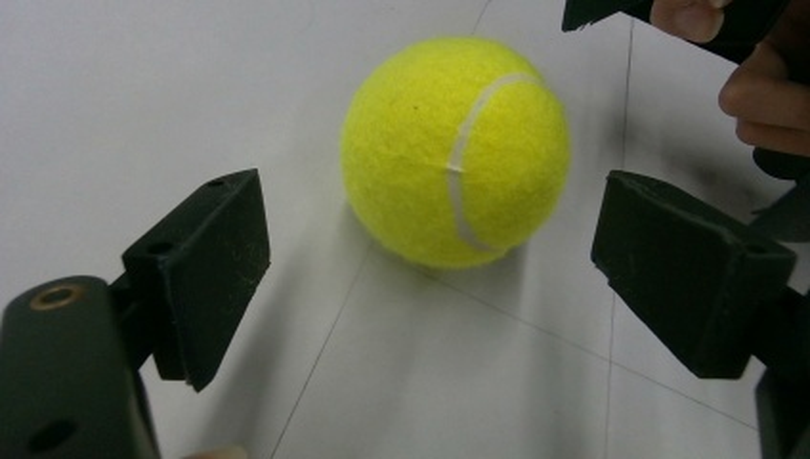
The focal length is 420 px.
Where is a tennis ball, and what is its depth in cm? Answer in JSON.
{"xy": [453, 142], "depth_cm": 9.5}
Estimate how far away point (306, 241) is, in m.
0.136
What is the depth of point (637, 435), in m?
0.133
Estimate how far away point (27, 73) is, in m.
0.140
